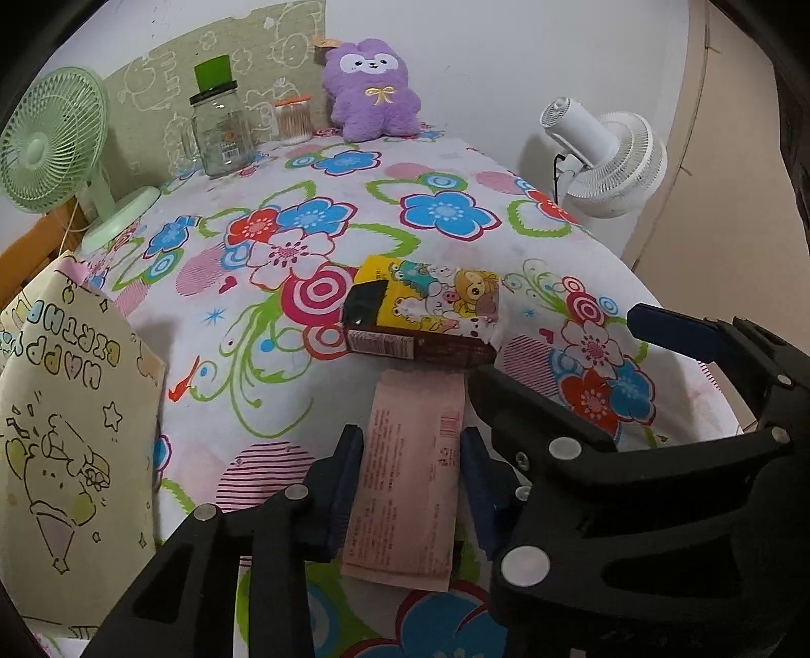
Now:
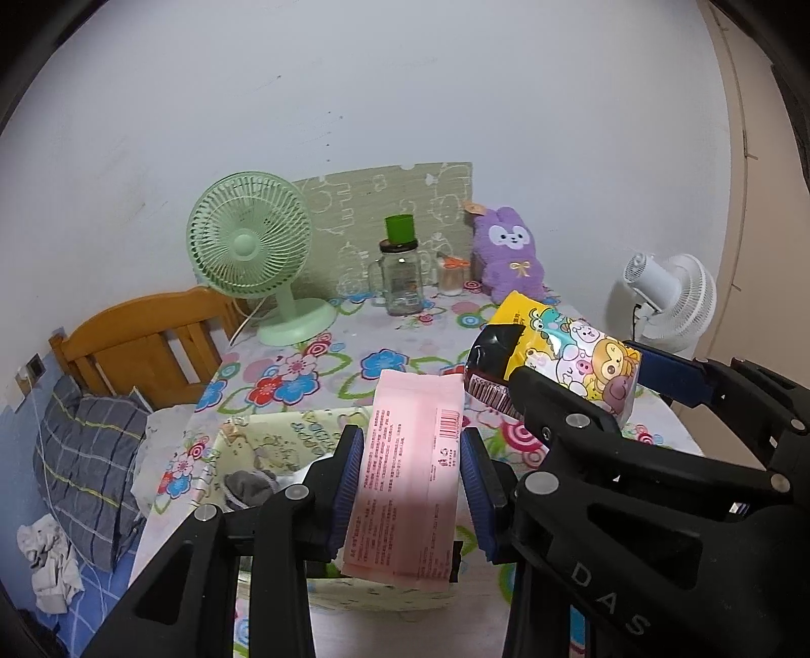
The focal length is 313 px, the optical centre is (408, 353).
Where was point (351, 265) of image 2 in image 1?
[180, 139]
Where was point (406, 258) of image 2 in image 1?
[220, 105]
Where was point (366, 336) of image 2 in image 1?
[172, 209]
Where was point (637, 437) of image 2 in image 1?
[565, 297]
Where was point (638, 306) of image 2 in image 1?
[561, 158]
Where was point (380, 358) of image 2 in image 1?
[171, 227]
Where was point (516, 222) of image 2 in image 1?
[381, 51]
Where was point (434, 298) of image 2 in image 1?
[271, 151]
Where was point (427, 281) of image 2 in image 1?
[270, 137]
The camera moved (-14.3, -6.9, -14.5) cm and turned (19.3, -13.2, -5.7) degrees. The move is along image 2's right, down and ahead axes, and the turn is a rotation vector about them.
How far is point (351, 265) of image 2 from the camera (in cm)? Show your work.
Match in image 1: (180, 139)
Lens distortion: too large to triangulate
Depth by eye ~ 67.7 cm
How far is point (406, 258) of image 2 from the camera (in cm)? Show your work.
Match in image 1: (220, 105)
Lens distortion: too large to triangulate
Depth by eye ~ 54.2 cm
